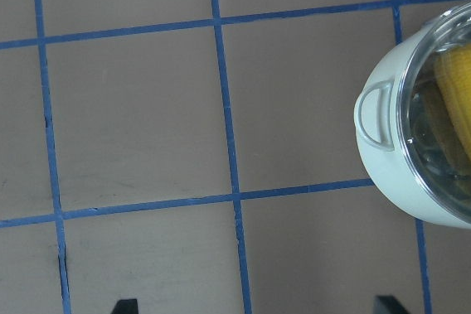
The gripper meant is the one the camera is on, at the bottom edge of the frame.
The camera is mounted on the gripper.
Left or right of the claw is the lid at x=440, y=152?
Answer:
right
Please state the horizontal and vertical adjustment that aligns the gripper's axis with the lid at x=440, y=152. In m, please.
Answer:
0.249 right; 0.044 up
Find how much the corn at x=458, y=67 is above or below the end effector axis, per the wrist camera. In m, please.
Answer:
0.141 up
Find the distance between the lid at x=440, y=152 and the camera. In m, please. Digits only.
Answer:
0.460
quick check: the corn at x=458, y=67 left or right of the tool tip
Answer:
right
